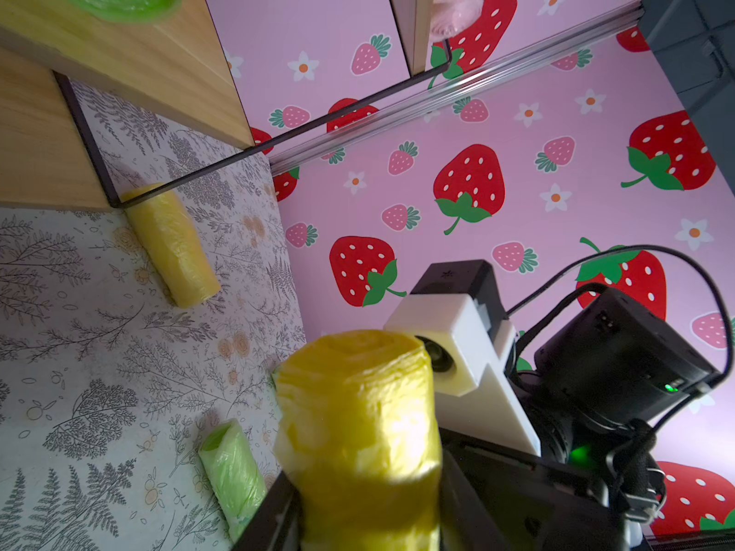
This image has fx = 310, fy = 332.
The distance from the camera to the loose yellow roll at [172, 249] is 13.9 inches.
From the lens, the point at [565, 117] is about 27.9 inches away.
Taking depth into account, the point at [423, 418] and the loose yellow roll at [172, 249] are 14.4 inches apart.
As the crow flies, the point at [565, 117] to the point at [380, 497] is 34.5 inches.
